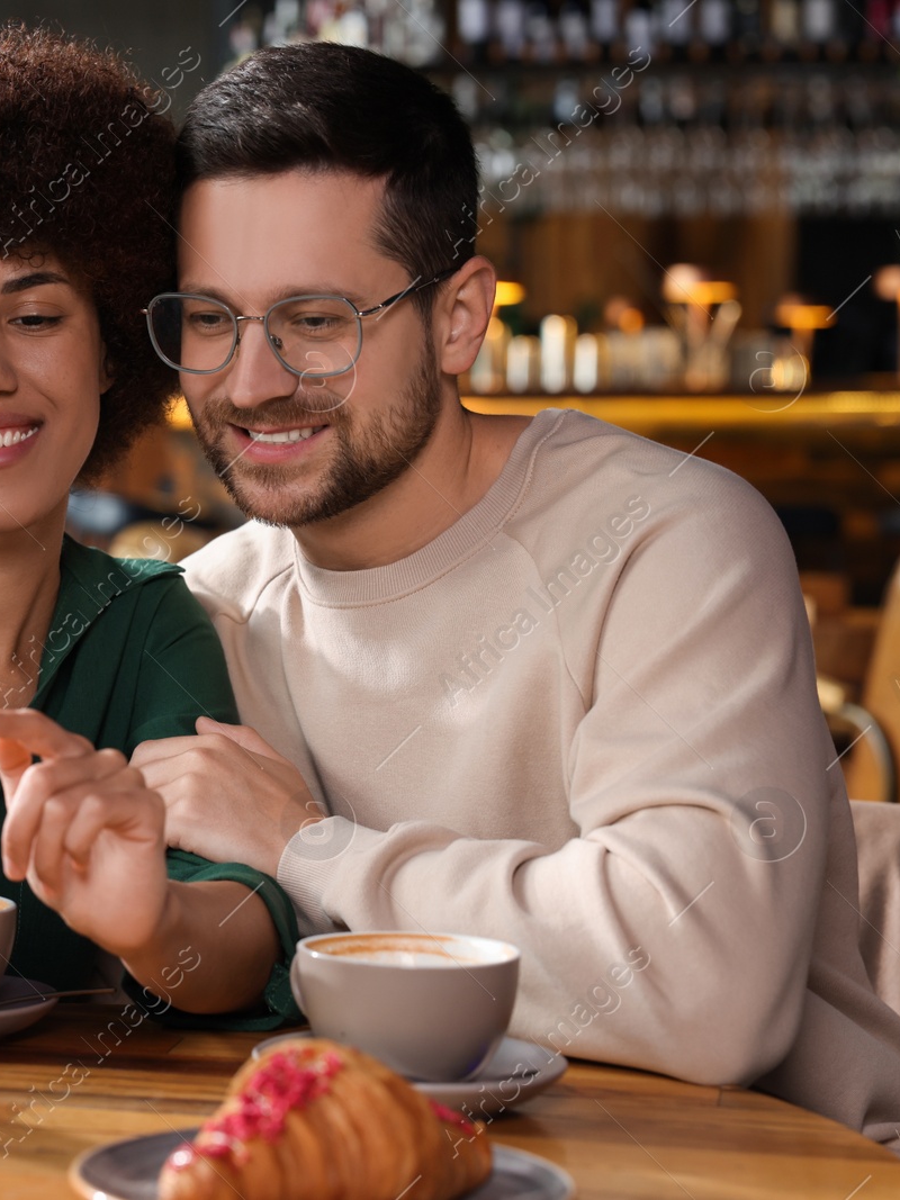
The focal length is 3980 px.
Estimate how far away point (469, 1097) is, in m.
1.936
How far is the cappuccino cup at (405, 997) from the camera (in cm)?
191.1
